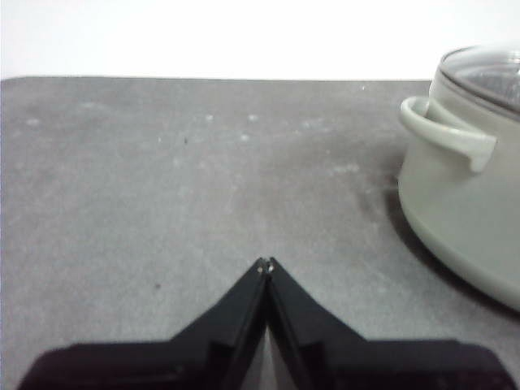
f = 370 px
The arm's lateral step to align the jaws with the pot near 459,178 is 12.8 cm right.
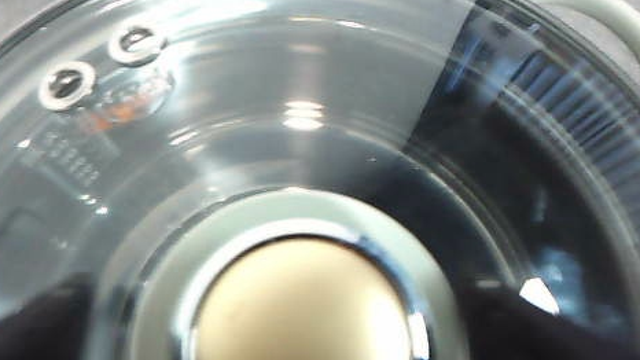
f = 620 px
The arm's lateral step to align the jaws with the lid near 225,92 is 1.6 cm left.
